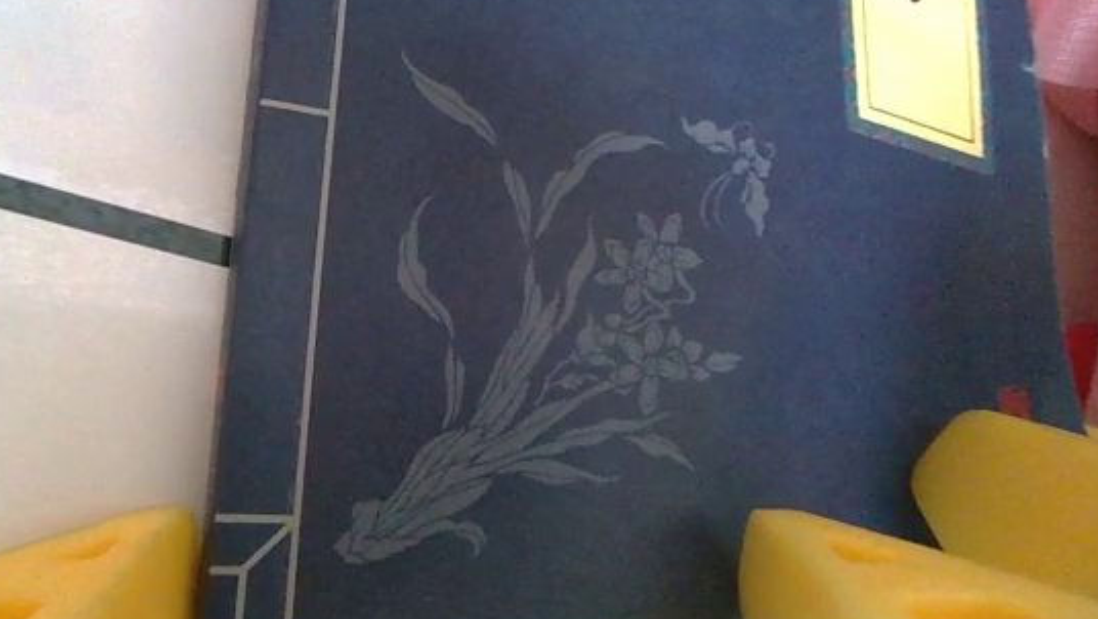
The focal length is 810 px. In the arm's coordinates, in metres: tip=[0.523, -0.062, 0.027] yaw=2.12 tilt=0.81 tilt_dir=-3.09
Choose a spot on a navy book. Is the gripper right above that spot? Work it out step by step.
Navy book: pixel (629, 126)
Where the gripper would land: (464, 545)
Error right in the image ≈ 0.023 m
Error up in the image ≈ 0.055 m
Image right, in the arm's axes = (cos(yaw), sin(yaw)) = (cos(2.12), sin(2.12)) = (-0.522, 0.853)
Image up, in the arm's axes = (-sin(yaw), cos(yaw)) = (-0.853, -0.522)
Move = error right × image right + error up × image up = 0.023 × (-0.522, 0.853) + 0.055 × (-0.853, -0.522) = (-0.059, -0.009) m
Target = tip + move = (0.523, -0.062) + (-0.059, -0.009) = (0.464, -0.071) m
Length of the move = √((-0.059)² + (-0.009)²) = 0.060 m
Lined up (within 0.02 m)? 0.060 ≥ 0.02, so no
